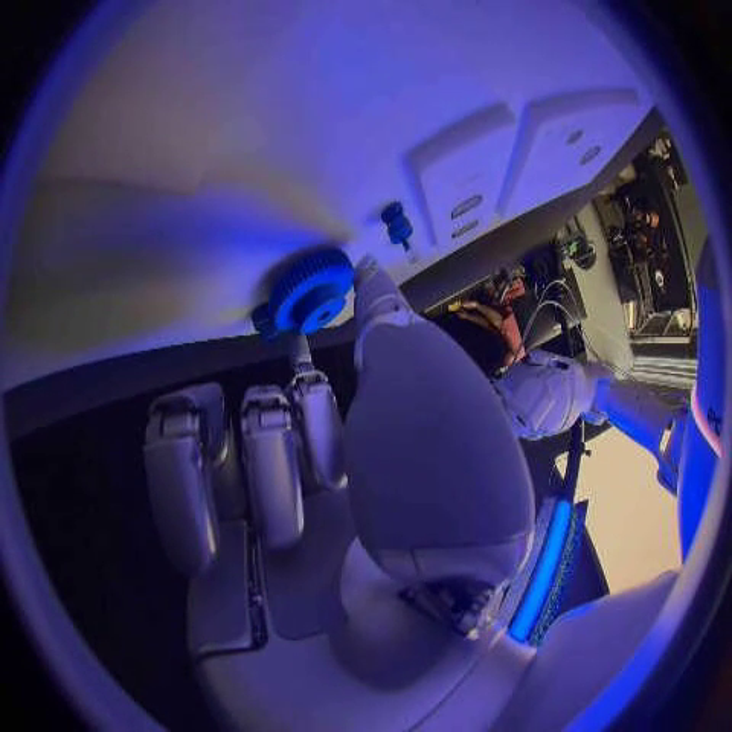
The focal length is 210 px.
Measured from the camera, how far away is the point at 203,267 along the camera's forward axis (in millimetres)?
74

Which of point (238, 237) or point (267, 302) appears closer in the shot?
point (238, 237)

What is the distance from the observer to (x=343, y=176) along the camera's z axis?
2.75 inches

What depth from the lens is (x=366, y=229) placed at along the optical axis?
113mm

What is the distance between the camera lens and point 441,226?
12.7cm

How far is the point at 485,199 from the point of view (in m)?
0.108

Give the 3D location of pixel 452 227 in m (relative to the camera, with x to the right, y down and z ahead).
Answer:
(0.069, -0.084, 0.134)

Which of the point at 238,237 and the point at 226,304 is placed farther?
the point at 226,304

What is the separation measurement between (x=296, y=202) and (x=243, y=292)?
0.062 metres

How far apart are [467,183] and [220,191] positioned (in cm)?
11.7

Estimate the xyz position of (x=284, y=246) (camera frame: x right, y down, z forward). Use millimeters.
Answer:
(-39, -49, 95)

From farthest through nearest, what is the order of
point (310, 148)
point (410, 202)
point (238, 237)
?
point (410, 202)
point (238, 237)
point (310, 148)

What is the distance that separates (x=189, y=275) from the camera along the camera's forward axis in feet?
0.237

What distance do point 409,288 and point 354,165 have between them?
23.7 centimetres

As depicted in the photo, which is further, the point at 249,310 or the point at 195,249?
the point at 249,310

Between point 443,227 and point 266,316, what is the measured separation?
0.135 m

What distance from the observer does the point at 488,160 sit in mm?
72

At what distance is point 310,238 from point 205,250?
5.3 centimetres

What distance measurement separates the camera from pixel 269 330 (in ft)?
0.447

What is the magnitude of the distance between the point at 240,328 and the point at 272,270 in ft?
0.219

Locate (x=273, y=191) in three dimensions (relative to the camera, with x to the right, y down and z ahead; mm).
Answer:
(-32, -52, 62)

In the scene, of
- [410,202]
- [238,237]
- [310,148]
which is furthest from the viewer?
[410,202]

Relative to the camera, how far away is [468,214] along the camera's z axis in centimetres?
12.1
